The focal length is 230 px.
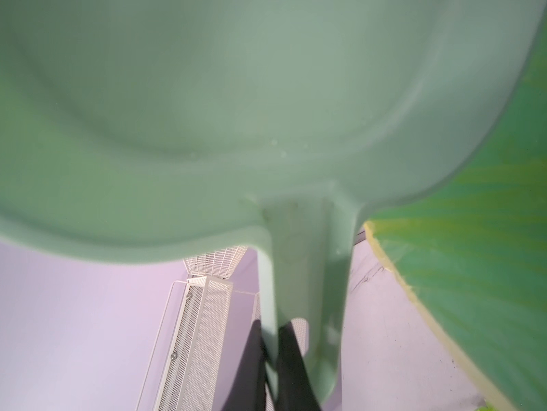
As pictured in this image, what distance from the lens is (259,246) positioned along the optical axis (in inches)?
2.37

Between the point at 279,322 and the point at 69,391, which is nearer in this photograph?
the point at 279,322

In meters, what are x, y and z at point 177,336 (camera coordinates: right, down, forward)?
(-0.208, 0.264, 0.501)

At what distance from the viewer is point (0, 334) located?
0.439m

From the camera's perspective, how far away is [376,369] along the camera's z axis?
0.454 metres

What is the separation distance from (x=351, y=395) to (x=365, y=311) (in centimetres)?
16.8

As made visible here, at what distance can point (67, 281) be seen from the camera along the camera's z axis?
0.499 m

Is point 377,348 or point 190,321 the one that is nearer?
point 377,348

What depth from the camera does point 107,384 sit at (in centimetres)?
45.7

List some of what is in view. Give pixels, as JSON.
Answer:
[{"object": "dustpan handle", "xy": [302, 284]}]

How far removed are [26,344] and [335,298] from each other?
658 mm

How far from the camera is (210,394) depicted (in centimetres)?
44.2

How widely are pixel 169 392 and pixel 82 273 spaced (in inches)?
12.03

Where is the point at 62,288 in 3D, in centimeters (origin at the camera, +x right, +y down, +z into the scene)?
(-45.2, 16.6, 49.2)

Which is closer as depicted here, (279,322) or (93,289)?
(279,322)

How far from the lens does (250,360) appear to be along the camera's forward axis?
0.073 m

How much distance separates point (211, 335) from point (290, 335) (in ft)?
1.394

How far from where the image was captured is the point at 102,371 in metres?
0.462
